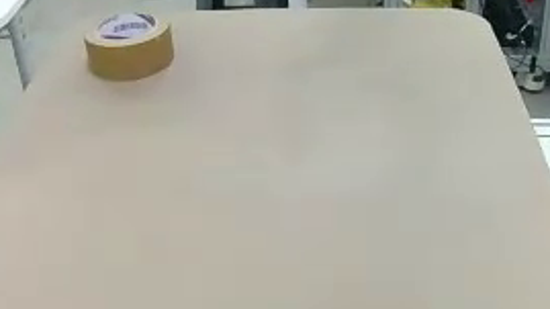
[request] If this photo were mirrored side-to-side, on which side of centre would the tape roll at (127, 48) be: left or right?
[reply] right
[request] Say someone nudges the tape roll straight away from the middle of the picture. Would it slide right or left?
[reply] left
